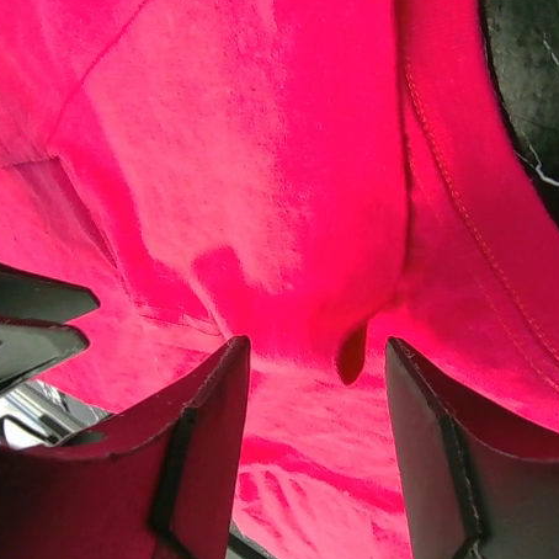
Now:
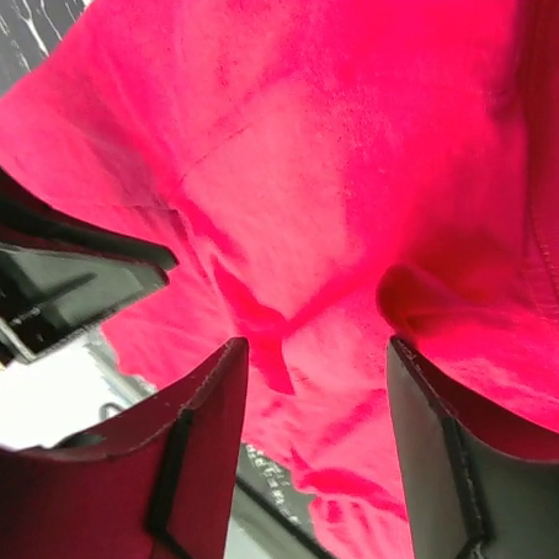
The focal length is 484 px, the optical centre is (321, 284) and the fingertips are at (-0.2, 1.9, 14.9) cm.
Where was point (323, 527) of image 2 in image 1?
[239, 508]
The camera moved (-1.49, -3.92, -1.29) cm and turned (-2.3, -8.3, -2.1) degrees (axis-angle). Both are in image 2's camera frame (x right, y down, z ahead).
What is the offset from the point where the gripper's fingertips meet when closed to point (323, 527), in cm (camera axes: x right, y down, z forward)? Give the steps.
In image 1: (239, 508)
Lens distortion: small
Corrected for the turn = (239, 508) rotated by (2.3, 8.3, 2.1) degrees = (303, 480)
Disparity in y = 480 − 527 = -47 px
Pixels from centre = 480 − 284 = 196 px
Depth = (focal length × move down − pixels from centre × move ahead) / disparity = (484 × (-3.92) − 196 × (-1.29)) / (-47) = (-1897.28 − (-252.84)) / (-47) = -1644.44 / (-47) = 35.0 cm
Right of the camera ≈ 0.1 cm
Down from the camera ≈ 17.7 cm
Offset = (right, down, depth) − fingertips = (0.1, 17.7, 35.0) − (-0.2, 1.9, 14.9) = (0.3, 15.8, 20.1) cm
Between the fingers? no
